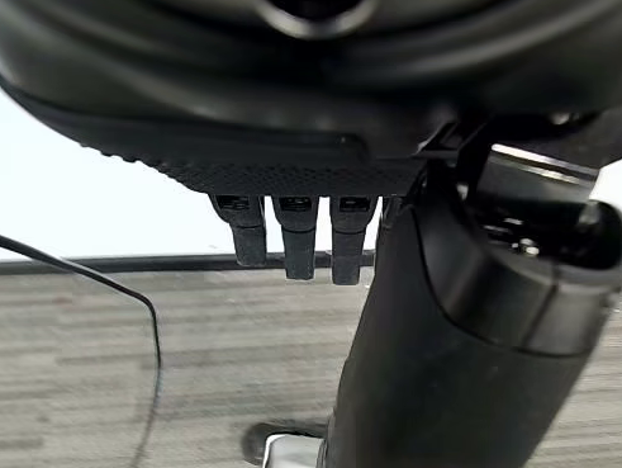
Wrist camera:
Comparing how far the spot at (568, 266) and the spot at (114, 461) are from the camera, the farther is the spot at (114, 461).
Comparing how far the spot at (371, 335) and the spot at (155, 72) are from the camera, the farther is the spot at (371, 335).
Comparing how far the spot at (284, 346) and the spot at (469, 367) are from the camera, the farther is the spot at (284, 346).
